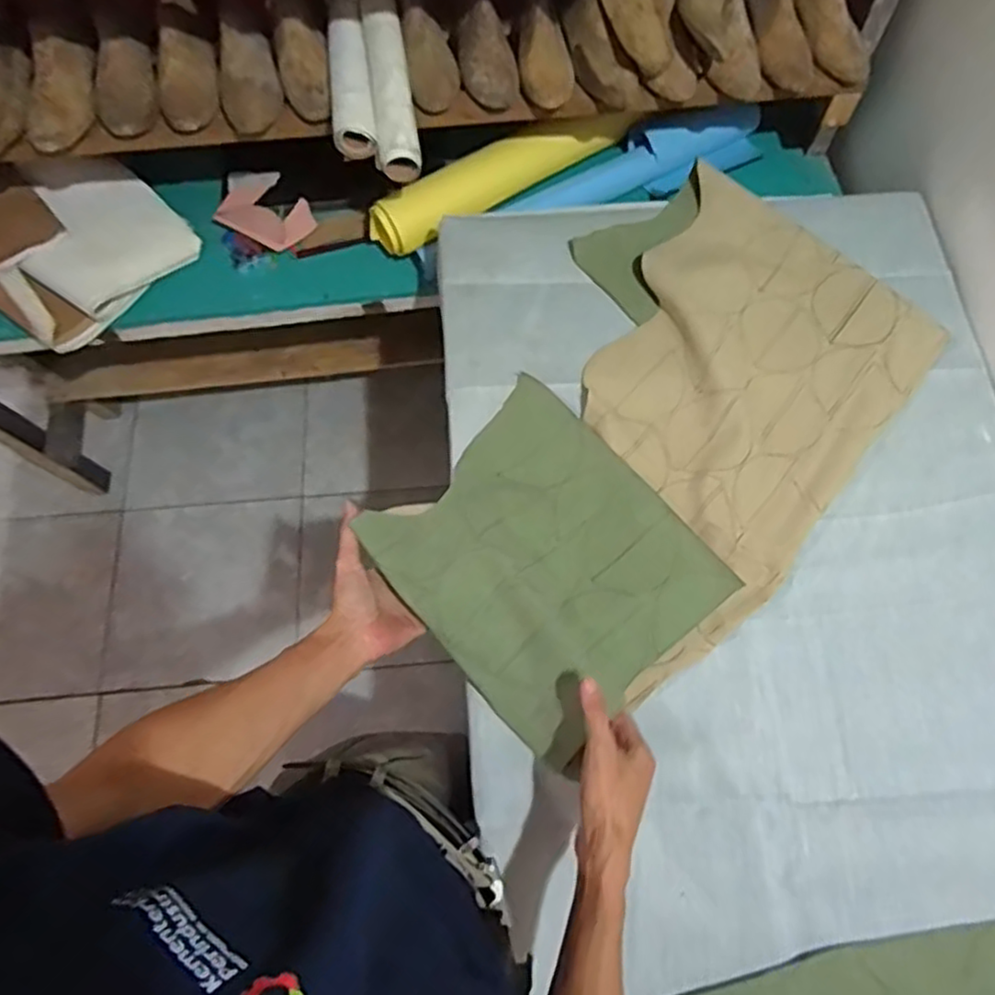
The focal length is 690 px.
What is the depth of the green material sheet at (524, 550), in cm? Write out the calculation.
Endpoints: (356, 517), (580, 751)
True size ≈ 34.6 cm
Size in pixels = √((580 - 356)² + (751 - 517)²) = 324 px
Depth = focal length × true size / size in pixels = 690 × 34.6 / 324 = 73.7 cm
